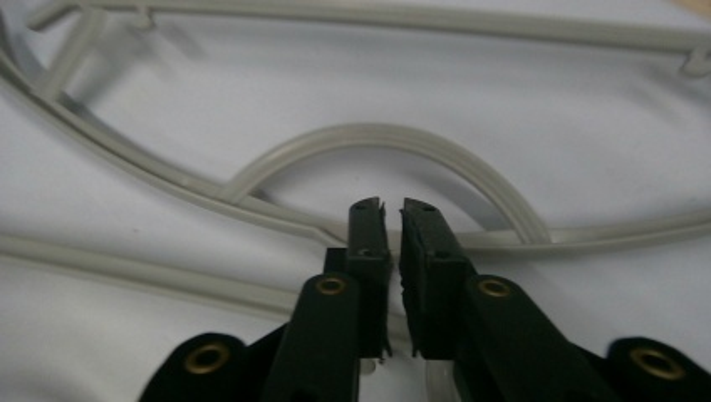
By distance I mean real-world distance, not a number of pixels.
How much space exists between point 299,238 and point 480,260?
0.071 metres

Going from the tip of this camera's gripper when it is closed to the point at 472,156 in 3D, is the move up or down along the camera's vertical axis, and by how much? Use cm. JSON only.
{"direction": "up", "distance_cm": 2.4}

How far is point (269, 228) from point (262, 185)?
1.9 cm

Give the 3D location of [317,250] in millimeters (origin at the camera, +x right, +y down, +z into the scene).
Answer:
(-15, 20, 144)

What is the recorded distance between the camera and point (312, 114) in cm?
16.6

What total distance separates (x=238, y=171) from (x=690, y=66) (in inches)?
7.41

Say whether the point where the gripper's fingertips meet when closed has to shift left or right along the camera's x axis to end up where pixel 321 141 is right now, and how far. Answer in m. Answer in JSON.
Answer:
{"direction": "left", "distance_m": 0.023}

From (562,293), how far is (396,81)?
11.2 centimetres

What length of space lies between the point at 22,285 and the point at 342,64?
166 mm

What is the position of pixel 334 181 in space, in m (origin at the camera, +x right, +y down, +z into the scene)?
(-0.009, -0.008, 0.154)

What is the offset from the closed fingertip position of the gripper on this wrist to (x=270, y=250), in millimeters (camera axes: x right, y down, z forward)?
(-42, 13, 33)

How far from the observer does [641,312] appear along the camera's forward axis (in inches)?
5.06

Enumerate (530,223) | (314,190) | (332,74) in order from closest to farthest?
1. (530,223)
2. (314,190)
3. (332,74)

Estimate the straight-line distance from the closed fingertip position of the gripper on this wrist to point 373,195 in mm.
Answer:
39

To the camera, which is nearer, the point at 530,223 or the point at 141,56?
the point at 530,223

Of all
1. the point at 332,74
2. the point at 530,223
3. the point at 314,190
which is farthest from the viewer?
the point at 332,74

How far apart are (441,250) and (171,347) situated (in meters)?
0.112

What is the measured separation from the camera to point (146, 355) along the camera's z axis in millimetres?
134

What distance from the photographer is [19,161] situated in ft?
0.551

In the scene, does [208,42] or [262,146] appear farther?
[208,42]

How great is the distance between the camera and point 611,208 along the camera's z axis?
0.142 m

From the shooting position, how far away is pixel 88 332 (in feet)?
0.455

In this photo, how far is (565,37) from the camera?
0.149 meters

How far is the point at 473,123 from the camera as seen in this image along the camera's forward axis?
0.523ft

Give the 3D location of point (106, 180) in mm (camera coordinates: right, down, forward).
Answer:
(-111, -9, 162)

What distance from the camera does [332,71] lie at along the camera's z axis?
17.4 cm

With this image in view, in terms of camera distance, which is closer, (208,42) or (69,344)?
(69,344)
